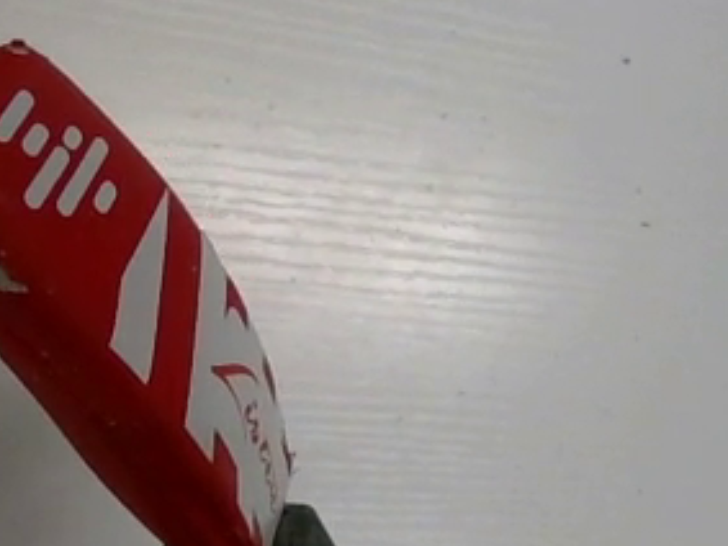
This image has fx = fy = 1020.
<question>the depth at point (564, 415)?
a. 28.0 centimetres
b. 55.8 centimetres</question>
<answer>a. 28.0 centimetres</answer>
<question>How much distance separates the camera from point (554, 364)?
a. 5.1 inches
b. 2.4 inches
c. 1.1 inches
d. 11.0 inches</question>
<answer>d. 11.0 inches</answer>
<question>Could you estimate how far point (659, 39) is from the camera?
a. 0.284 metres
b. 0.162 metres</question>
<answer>a. 0.284 metres</answer>
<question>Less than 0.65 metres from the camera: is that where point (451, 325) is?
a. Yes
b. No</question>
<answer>a. Yes</answer>
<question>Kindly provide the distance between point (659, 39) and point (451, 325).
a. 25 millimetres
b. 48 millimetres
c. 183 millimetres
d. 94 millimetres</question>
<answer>d. 94 millimetres</answer>
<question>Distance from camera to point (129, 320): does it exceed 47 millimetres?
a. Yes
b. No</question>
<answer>a. Yes</answer>
